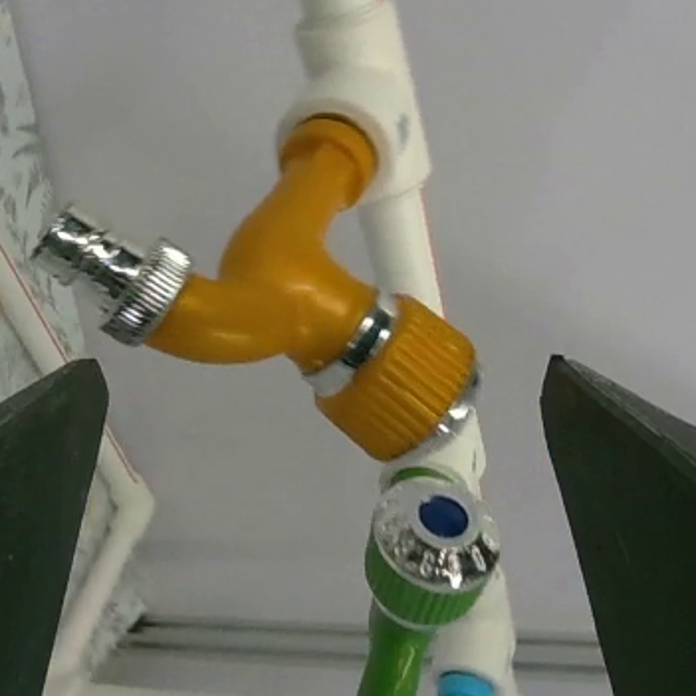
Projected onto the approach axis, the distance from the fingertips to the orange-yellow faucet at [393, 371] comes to 0.015 meters.
